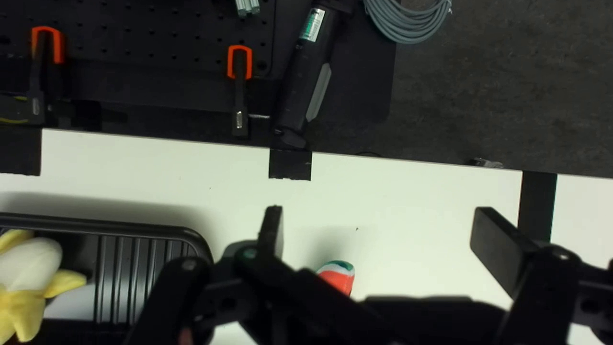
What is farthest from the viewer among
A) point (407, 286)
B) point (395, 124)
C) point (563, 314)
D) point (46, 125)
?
point (395, 124)

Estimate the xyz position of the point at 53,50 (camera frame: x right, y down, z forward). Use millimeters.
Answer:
(-278, -134, 384)

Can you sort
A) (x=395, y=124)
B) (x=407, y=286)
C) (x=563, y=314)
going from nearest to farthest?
(x=563, y=314)
(x=407, y=286)
(x=395, y=124)

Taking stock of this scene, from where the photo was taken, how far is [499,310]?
0.093 metres

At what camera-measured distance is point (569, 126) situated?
1.323 meters

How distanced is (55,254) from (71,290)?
2.35 inches

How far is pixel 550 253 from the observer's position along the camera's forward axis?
4.53 inches

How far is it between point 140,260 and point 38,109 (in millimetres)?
194

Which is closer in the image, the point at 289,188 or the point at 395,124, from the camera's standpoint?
the point at 289,188

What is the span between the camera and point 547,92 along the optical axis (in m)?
1.293

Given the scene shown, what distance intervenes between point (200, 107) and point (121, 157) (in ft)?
0.345

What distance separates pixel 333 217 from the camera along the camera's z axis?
1.396 feet

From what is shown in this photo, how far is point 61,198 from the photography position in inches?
15.07

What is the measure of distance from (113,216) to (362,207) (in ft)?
0.937

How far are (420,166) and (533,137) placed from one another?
1.130 m

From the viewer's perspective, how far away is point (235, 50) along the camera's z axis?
40.5cm

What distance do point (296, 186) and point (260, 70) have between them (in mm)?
146

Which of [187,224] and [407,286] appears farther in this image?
[407,286]

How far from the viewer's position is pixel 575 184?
46.6 centimetres

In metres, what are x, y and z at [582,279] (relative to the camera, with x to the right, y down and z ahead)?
(0.084, 0.033, 0.108)

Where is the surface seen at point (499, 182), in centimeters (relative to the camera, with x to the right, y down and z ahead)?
(24.5, 1.1, 45.0)

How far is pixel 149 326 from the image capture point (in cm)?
8.4

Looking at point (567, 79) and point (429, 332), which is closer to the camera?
point (429, 332)
